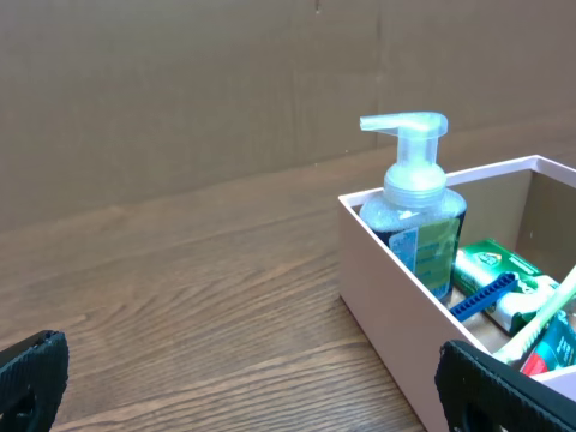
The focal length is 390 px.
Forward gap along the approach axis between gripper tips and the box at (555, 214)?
About 0.227m.
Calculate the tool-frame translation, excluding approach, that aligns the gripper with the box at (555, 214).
Right: 0.260m, down: 0.071m.
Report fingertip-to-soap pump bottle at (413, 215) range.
About 0.220m.
